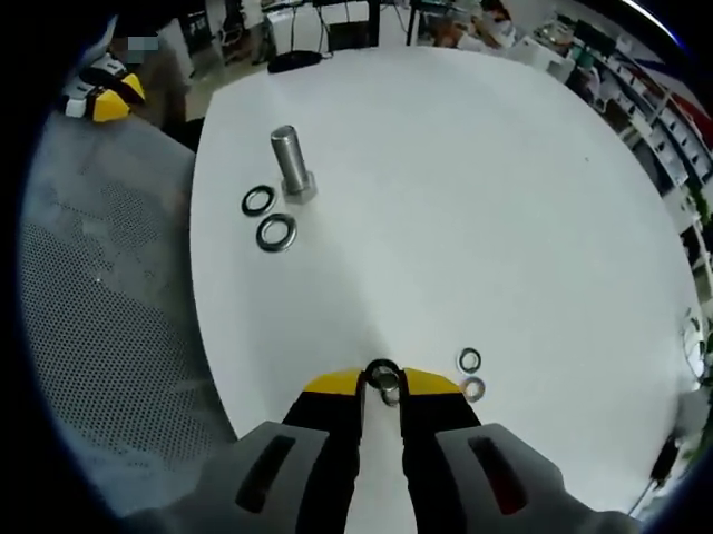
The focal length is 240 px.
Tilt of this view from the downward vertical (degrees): 22°
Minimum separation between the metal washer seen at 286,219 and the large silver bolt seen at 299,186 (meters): 0.011 meters
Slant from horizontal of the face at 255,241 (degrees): 0°
